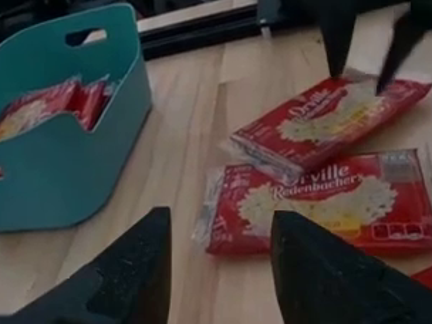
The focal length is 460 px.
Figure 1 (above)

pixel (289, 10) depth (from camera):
62.9 cm
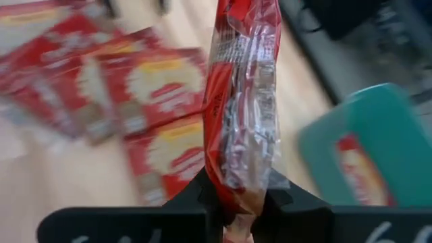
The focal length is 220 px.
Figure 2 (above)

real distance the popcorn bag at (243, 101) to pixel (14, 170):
27.1 cm
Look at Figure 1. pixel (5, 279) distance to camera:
39.1 cm
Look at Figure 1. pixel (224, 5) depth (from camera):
75.4 cm
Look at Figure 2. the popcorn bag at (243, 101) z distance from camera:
7.1 cm
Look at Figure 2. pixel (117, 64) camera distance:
27.4 cm
